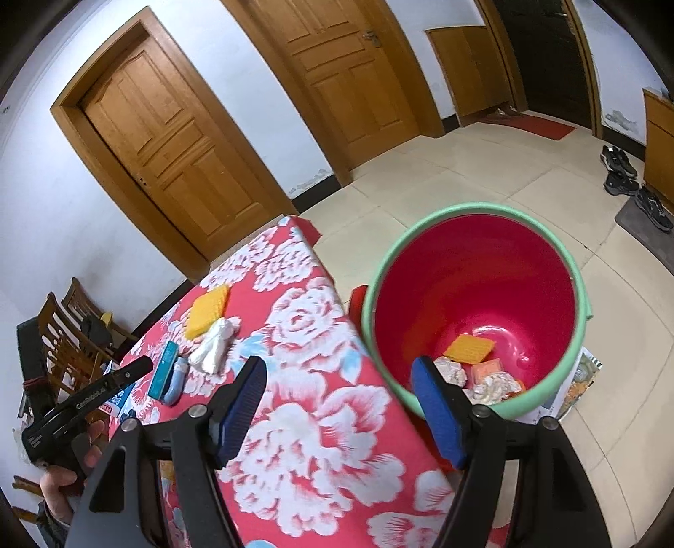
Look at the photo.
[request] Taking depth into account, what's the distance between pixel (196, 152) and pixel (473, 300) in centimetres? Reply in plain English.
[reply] Taking depth into account, pixel (196, 152) and pixel (473, 300) are 189.5 cm apart.
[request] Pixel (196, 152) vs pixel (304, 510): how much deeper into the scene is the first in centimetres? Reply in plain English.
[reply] The extra depth of pixel (196, 152) over pixel (304, 510) is 129.4 cm.
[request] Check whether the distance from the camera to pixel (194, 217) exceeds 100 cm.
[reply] Yes.
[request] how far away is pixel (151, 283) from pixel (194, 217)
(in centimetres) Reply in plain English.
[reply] Straight-line distance, pixel (194, 217) to pixel (151, 283): 62.9 cm.
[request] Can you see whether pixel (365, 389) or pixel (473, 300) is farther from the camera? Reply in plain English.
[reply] In terms of distance to the camera, between pixel (365, 389) and pixel (473, 300) the larger belongs to pixel (473, 300).
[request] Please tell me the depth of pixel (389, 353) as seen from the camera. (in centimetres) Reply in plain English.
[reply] The z-distance from the camera to pixel (389, 353) is 31.2 cm.
